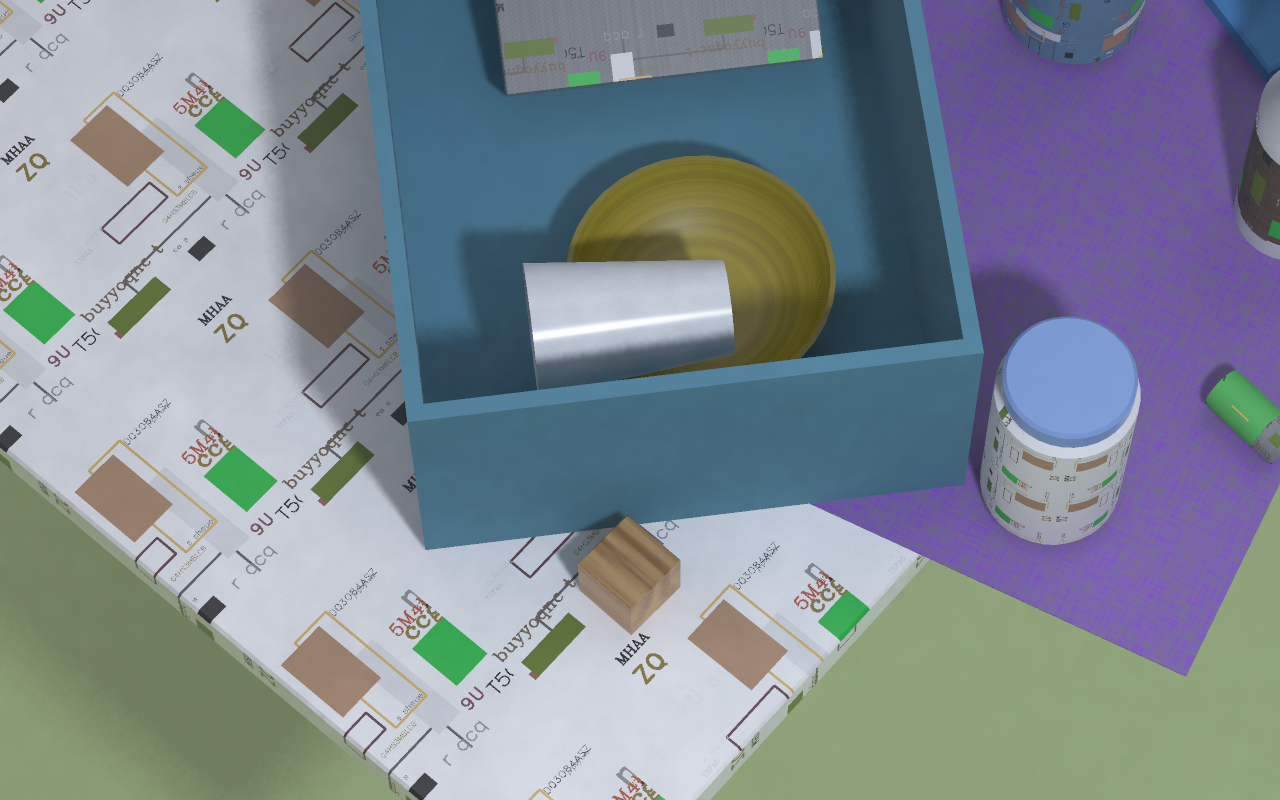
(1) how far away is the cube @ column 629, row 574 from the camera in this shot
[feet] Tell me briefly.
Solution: Looking through the camera, the cube @ column 629, row 574 is about 7.5 feet away.
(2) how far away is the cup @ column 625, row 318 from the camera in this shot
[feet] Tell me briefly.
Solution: Looking through the camera, the cup @ column 625, row 318 is about 7.5 feet away.
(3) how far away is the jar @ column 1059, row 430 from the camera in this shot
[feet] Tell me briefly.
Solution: Looking through the camera, the jar @ column 1059, row 430 is about 7.3 feet away.
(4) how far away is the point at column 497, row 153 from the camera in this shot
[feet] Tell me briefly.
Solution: Looking through the camera, the point at column 497, row 153 is about 8.0 feet away.
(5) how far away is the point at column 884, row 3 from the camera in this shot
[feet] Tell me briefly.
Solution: Looking through the camera, the point at column 884, row 3 is about 7.8 feet away.
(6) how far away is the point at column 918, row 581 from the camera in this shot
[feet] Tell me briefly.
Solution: Looking through the camera, the point at column 918, row 581 is about 10.7 feet away.
